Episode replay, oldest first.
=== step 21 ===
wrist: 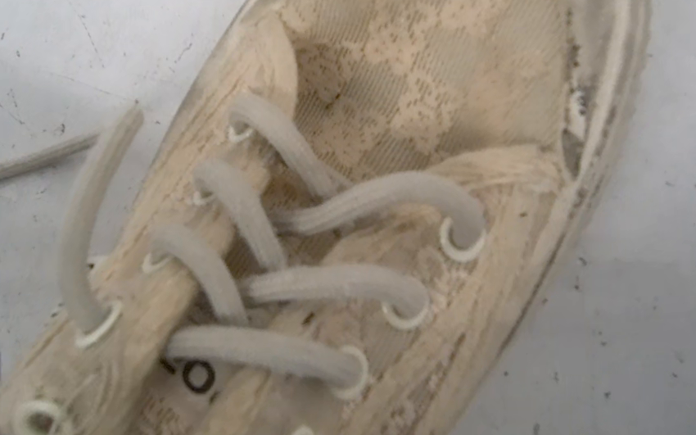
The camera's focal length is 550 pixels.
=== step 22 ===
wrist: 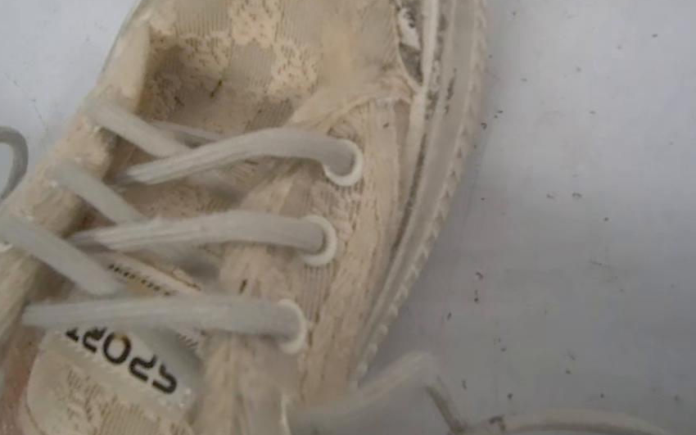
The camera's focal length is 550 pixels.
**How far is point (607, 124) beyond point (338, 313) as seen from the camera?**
In this image, point (607, 124) is behind point (338, 313) by roughly 6.1 centimeters.

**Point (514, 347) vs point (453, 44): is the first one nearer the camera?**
no

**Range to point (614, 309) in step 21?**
Relative to the camera, point (614, 309) in step 21 sits at a depth of 14.7 centimeters.

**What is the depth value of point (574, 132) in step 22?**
The camera's distance to point (574, 132) in step 22 comes out to 16.3 centimeters.

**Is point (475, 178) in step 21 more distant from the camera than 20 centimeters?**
no

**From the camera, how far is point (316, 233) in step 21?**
Looking through the camera, point (316, 233) in step 21 is about 10.5 centimeters away.

